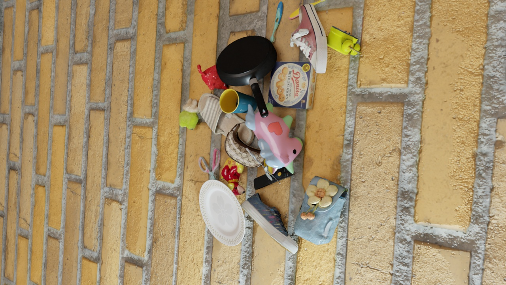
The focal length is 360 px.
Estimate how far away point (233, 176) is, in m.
1.22
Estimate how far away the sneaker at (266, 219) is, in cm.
115.9
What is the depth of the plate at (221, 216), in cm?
126.6
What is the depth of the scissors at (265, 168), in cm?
111.2
